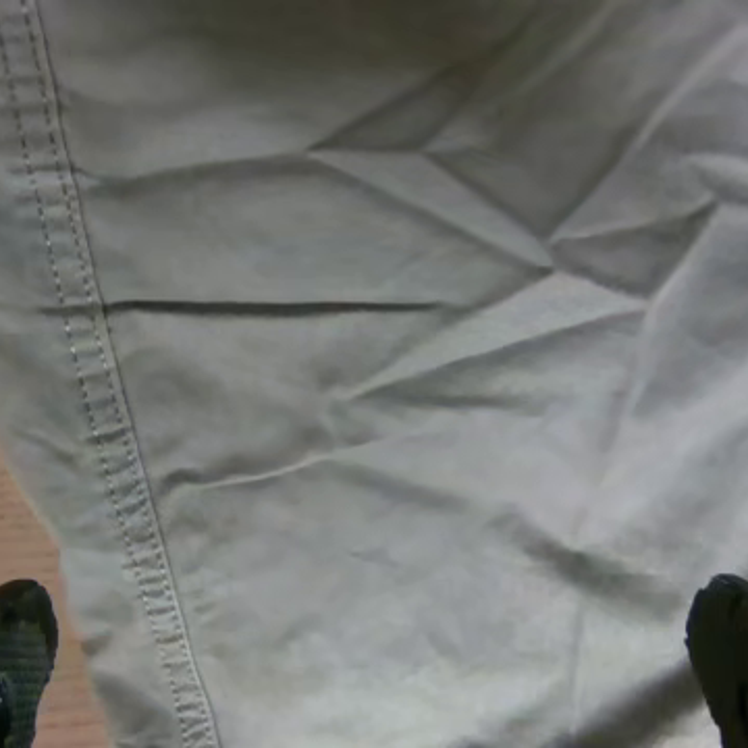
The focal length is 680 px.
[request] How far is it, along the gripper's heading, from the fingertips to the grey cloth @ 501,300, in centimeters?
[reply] Approximately 10.5 cm
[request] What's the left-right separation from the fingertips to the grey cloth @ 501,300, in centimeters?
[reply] Right: 3.5 cm
